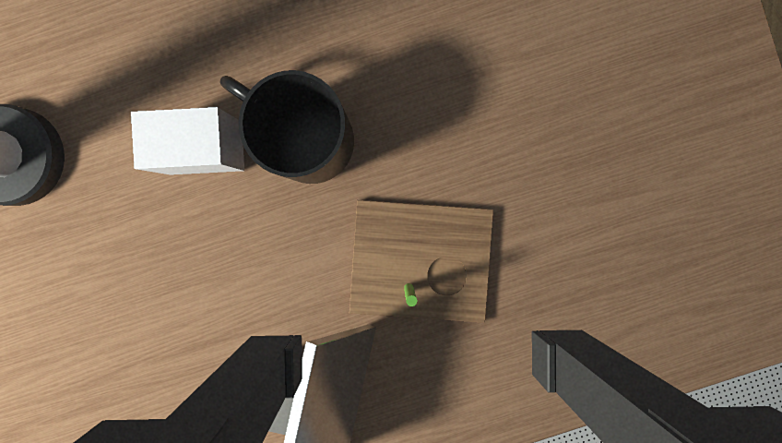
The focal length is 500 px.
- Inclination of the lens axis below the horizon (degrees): 89
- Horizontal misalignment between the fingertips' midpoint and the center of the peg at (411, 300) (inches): 1.0
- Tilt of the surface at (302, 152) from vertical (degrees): 90
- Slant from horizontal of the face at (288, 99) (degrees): 90
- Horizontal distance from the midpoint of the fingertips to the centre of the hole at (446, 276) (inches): 1.7
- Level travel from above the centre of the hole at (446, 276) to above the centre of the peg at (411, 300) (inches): 1.4
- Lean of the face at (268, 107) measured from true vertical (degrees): 0
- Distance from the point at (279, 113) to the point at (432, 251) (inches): 7.3
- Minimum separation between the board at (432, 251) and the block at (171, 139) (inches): 4.2
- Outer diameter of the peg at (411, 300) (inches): 0.3
